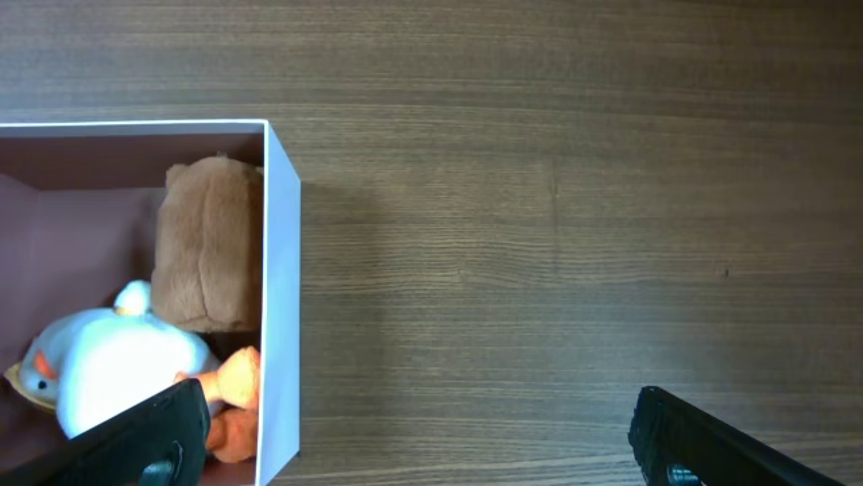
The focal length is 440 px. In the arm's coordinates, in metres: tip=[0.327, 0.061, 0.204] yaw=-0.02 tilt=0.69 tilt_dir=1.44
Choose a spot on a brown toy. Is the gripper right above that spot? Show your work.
Brown toy: pixel (205, 282)
Going straight down, the gripper lands at: (398, 371)
Gap right in the picture ≈ -0.108 m
Gap up in the picture ≈ 0.047 m
Picture right, in the arm's axes = (cos(yaw), sin(yaw)) = (cos(-0.02), sin(-0.02)) = (1.000, -0.020)
Picture up, in the arm's axes = (-sin(yaw), cos(yaw)) = (0.020, 1.000)
Move = gap right × picture right + gap up × picture up = -0.108 × (1.000, -0.020) + 0.047 × (0.020, 1.000) = (-0.107, 0.049) m
Goal = tip + move = (0.327, 0.061) + (-0.107, 0.049) = (0.220, 0.110) m
Length of the move = √((-0.107)² + 0.049²) = 0.118 m
Lined up (within 0.02 m)? 0.118 ≥ 0.02, so no
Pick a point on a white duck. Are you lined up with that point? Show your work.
White duck: pixel (105, 357)
Going straight down, the gripper lands at: (398, 371)
Gap right in the picture ≈ -0.160 m
Gap up in the picture ≈ 0.007 m
Picture right, in the arm's axes = (cos(yaw), sin(yaw)) = (cos(-0.02), sin(-0.02)) = (1.000, -0.020)
Picture up, in the arm's axes = (-sin(yaw), cos(yaw)) = (0.020, 1.000)
Move = gap right × picture right + gap up × picture up = -0.160 × (1.000, -0.020) + 0.007 × (0.020, 1.000) = (-0.160, 0.010) m
Goal = tip + move = (0.327, 0.061) + (-0.160, 0.010) = (0.167, 0.071) m
Length of the move = √((-0.160)² + 0.010²) = 0.160 m
Lined up (within 0.02 m)? 0.160 ≥ 0.02, so no
